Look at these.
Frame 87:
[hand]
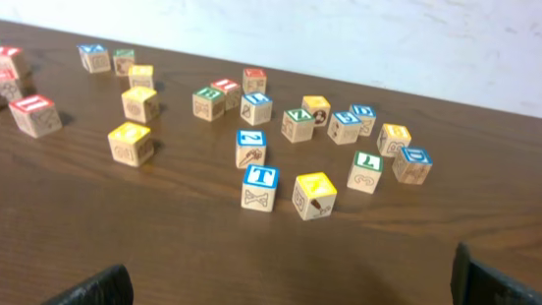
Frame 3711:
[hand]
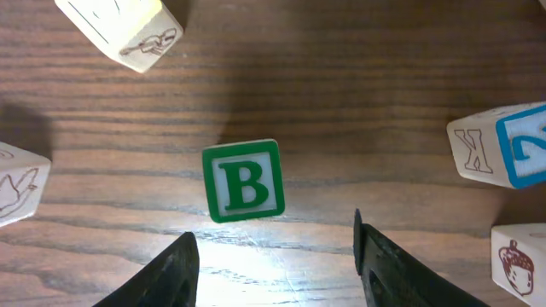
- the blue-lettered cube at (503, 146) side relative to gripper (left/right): Right.
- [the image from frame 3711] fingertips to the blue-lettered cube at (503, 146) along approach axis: 3 cm.
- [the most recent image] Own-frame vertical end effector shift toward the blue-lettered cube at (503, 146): Up.
